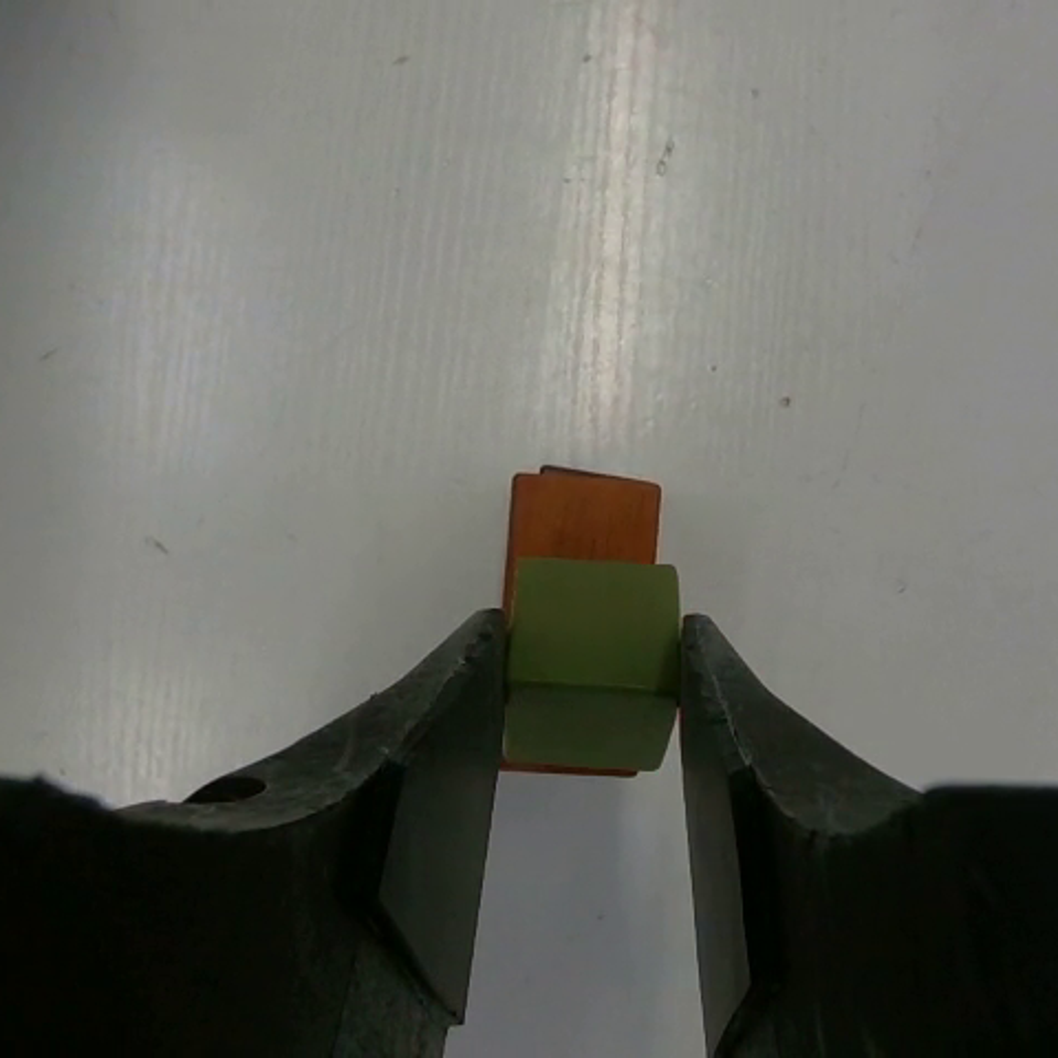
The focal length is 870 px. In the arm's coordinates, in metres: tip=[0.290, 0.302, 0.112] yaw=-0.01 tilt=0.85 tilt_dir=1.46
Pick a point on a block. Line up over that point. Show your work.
Block: pixel (594, 638)
Going straight down, the gripper lands at: (591, 633)
Gap right in the image: about 0.000 m
Gap up in the image: about -0.001 m
Image right, in the arm's axes = (cos(yaw), sin(yaw)) = (cos(-0.01), sin(-0.01)) = (1.000, -0.010)
Image up, in the arm's axes = (-sin(yaw), cos(yaw)) = (0.010, 1.000)
Move = gap right * image right + gap up * image up = 0.000 * (1.000, -0.010) + (-0.001) * (0.010, 1.000) = (0.000, -0.001) m
New position = tip + move = (0.290, 0.302) + (0.000, -0.001) = (0.290, 0.301) m
Distance to move = sqrt(0.000^2 + (-0.001)^2) = 0.001 m
Already lined up (within 0.02 m)? 0.001 < 0.02, so yes
